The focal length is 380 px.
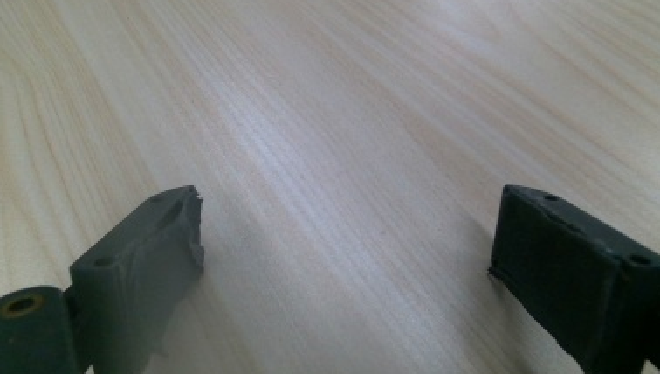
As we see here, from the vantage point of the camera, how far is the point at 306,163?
0.119m

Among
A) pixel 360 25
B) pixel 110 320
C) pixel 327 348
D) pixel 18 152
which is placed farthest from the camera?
pixel 360 25

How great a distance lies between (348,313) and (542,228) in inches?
1.95

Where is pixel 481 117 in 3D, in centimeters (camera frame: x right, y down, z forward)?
(5.1, -2.3, 13.0)

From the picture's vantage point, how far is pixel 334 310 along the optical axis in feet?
0.323

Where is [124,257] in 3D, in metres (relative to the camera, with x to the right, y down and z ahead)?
(-0.034, 0.012, 0.061)

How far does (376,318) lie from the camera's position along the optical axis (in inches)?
3.85

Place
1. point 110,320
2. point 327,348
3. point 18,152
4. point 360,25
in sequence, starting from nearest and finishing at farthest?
1. point 110,320
2. point 327,348
3. point 18,152
4. point 360,25

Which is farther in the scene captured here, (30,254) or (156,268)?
(30,254)

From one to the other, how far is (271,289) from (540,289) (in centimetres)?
6.2

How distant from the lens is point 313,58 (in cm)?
14.1

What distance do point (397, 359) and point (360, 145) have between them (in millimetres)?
63

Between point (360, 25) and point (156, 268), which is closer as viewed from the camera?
point (156, 268)

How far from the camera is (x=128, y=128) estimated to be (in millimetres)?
123

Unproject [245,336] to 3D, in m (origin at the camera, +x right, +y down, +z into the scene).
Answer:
(-0.021, 0.038, 0.095)

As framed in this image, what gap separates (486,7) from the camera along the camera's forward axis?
157mm

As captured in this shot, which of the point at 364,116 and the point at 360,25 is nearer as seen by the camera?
the point at 364,116

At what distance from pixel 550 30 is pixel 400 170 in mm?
92

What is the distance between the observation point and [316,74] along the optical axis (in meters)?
0.137

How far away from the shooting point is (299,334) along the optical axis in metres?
0.095

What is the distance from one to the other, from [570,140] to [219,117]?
0.381 feet

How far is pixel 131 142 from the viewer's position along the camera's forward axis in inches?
4.74

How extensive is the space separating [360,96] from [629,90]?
0.095 m
